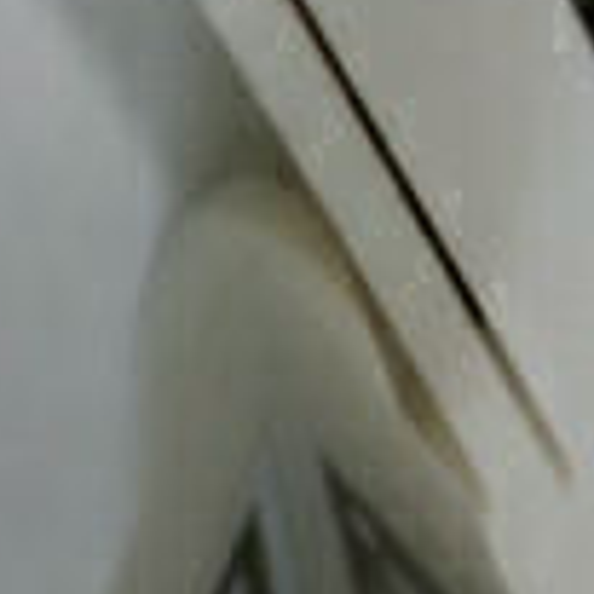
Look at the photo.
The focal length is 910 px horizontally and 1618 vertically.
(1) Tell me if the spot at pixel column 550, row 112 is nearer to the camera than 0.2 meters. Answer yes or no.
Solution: yes
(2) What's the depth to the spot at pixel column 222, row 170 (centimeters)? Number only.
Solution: 12.5
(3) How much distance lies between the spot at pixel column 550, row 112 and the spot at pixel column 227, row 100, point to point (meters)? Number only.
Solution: 0.042
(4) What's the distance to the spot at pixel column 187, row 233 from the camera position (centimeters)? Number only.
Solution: 11.9
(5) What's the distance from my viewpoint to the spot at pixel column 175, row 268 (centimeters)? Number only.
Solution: 11.7
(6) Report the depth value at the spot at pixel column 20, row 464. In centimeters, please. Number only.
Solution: 12.8
